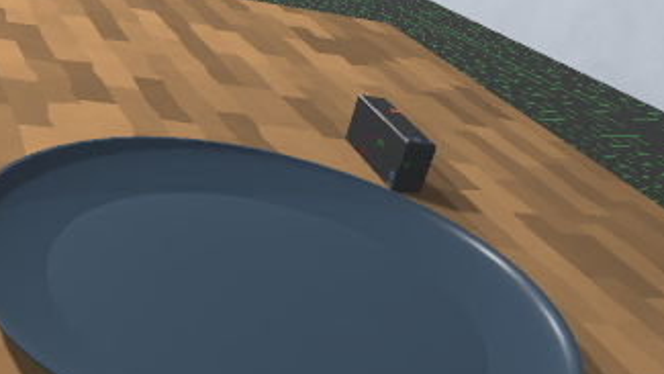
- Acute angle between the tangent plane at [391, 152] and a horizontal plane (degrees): 90
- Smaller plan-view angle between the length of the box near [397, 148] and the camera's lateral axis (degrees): 69
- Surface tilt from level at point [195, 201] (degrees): 1
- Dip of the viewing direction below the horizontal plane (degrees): 21
